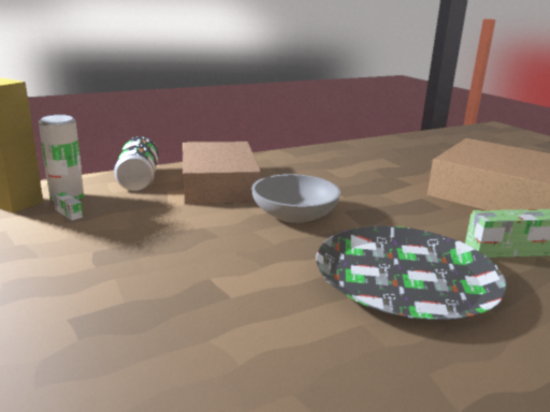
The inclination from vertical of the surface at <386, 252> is 90°.
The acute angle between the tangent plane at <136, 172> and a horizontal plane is 90°.
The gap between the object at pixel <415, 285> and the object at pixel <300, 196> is 1.9 in.
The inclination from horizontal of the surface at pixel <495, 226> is 88°.
